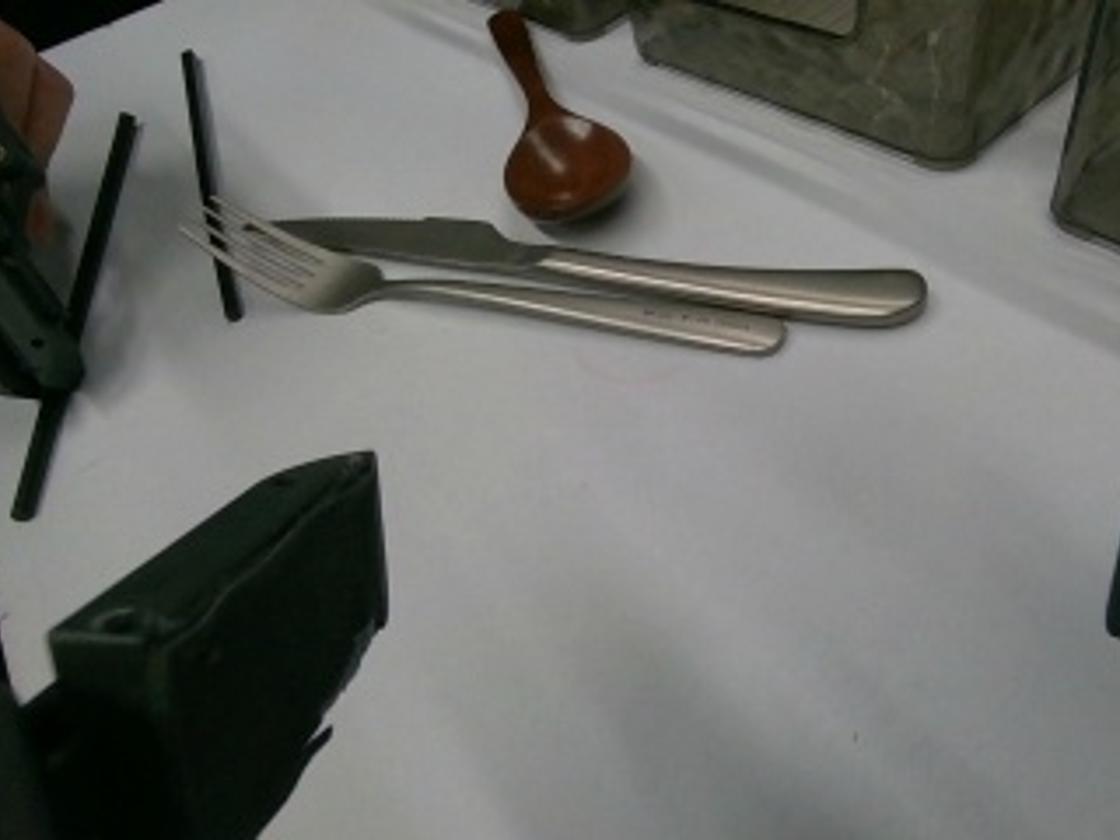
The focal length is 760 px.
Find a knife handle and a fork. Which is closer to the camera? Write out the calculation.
Knife handle: pixel (841, 295), depth ≈ 19.5 cm
Fork: pixel (327, 281), depth ≈ 24.4 cm
Depths: 19.5 < 24.4
Closer: knife handle
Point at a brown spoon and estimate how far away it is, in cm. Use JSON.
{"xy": [568, 166], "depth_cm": 23.2}
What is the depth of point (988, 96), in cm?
21.2
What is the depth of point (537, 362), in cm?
20.8
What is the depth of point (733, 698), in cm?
14.3
